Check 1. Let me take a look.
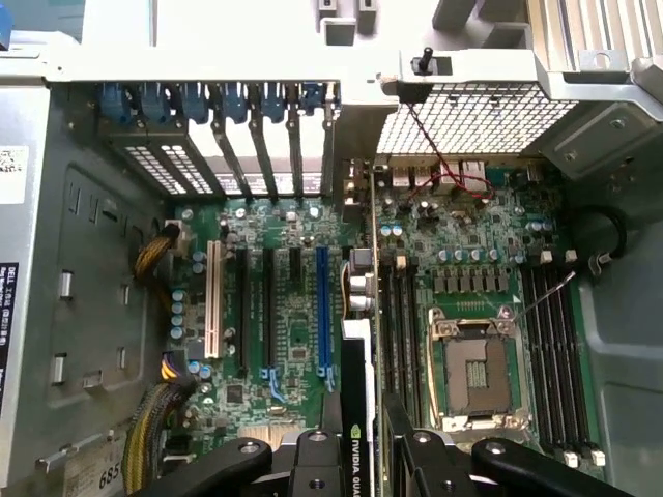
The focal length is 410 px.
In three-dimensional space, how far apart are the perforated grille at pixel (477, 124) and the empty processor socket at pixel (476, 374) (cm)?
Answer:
About 18.3 centimetres.
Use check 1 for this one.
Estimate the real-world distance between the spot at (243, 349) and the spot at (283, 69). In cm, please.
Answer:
About 19.8 centimetres.
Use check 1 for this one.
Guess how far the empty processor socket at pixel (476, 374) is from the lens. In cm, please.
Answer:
About 31.0 centimetres.
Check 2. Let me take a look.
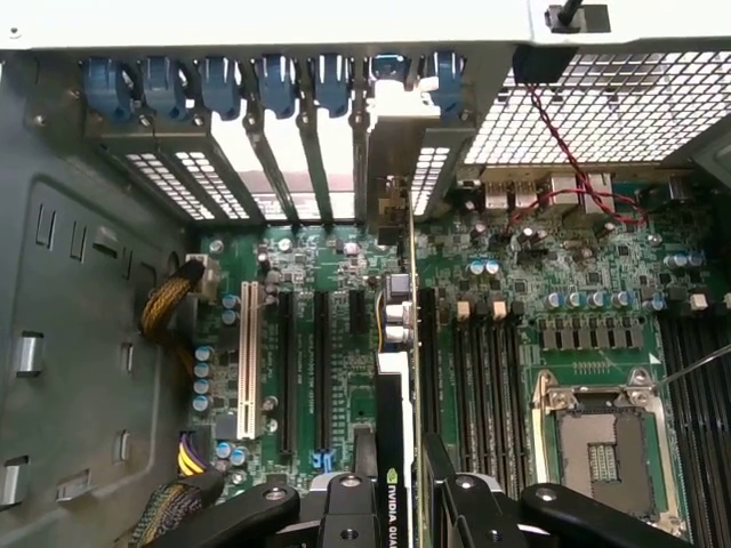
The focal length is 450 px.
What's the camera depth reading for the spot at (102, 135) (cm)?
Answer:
About 17.0 centimetres.
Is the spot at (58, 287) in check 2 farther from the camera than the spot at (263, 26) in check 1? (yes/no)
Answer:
No.
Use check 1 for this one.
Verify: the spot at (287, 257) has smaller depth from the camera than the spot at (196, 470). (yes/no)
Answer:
No.
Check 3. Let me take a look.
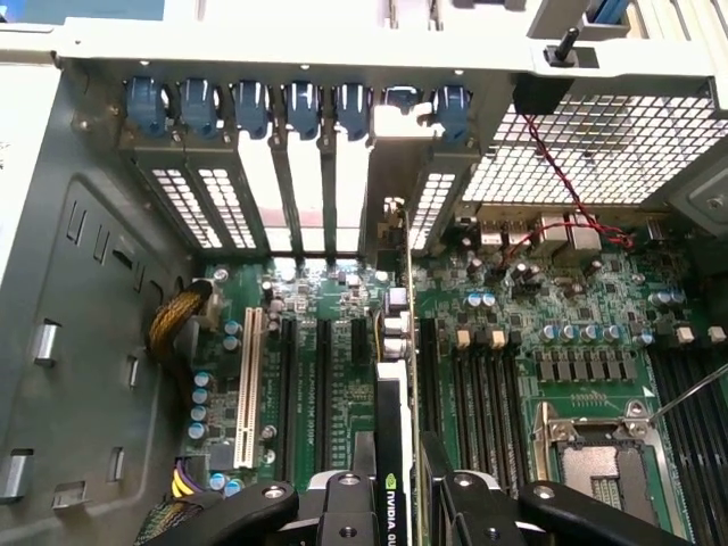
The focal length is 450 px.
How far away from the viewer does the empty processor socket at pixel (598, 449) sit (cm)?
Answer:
About 25.2 centimetres.
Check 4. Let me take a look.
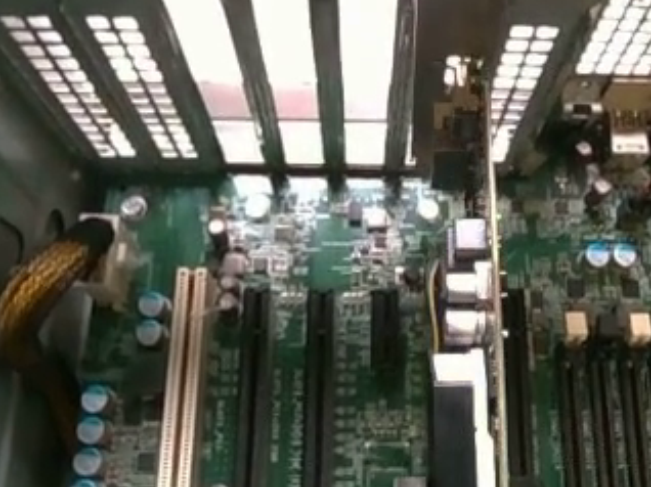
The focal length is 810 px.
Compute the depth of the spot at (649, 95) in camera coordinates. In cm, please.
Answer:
About 25.7 centimetres.
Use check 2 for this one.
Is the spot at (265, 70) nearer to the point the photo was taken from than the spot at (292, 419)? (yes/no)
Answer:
Yes.
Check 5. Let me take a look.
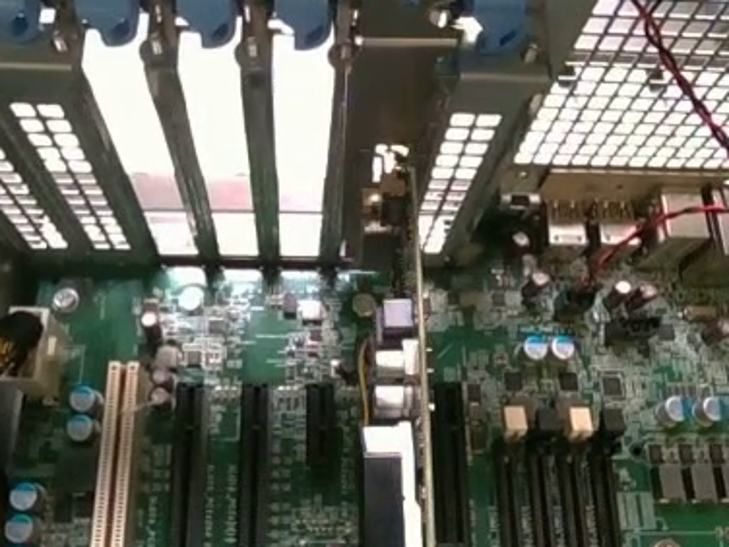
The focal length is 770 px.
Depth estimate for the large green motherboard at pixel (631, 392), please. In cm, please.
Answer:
About 25.7 centimetres.
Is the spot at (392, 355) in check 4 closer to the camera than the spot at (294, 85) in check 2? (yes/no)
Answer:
No.
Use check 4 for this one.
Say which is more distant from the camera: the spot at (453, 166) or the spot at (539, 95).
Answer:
The spot at (453, 166).
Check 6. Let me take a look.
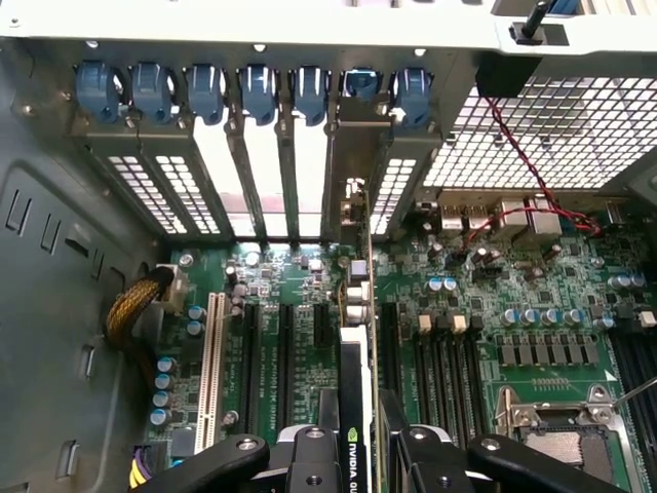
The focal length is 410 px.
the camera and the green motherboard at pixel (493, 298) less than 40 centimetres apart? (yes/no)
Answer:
Yes.
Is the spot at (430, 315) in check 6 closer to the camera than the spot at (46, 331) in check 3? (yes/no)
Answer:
No.
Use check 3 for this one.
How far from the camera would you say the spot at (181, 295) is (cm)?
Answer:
About 20.5 centimetres.
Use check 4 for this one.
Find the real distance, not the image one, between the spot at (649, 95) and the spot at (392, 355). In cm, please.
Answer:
About 12.1 centimetres.
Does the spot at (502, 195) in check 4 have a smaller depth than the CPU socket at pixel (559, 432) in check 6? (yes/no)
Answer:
No.
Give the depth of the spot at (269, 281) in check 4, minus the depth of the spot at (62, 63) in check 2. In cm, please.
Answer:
11.8 centimetres.
